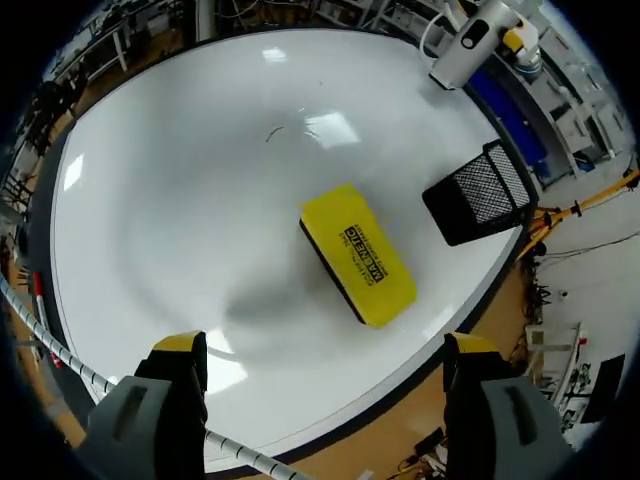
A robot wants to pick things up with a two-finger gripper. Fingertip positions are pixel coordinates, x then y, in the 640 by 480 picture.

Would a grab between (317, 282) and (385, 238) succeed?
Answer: Yes

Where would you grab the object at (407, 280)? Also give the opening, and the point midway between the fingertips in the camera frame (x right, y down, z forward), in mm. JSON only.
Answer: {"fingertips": [[334, 320], [406, 263]], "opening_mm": 83, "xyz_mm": [41, 38, 169]}

